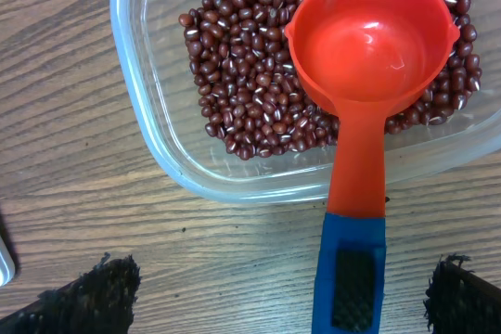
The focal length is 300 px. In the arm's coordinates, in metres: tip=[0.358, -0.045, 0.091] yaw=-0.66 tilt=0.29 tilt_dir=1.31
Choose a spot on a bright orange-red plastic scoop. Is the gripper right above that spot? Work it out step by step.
Bright orange-red plastic scoop: at (370, 45)
Where the gripper would land: (306, 196)
Gap right in the image ~ 0.030 m
Gap up in the image ~ 0.083 m
Image right, in the arm's axes = (cos(yaw), sin(yaw)) = (cos(-0.66), sin(-0.66)) = (0.790, -0.613)
Image up, in the arm's axes = (-sin(yaw), cos(yaw)) = (0.613, 0.790)
Move = gap right * image right + gap up * image up = 0.030 * (0.790, -0.613) + 0.083 * (0.613, 0.790) = (0.075, 0.047) m
Target = tip + move = (0.358, -0.045) + (0.075, 0.047) = (0.433, 0.002) m
Length of the move = sqrt(0.075**2 + 0.047**2) = 0.089 m
Lined up (within 0.02 m)? 0.089 >= 0.02, so no
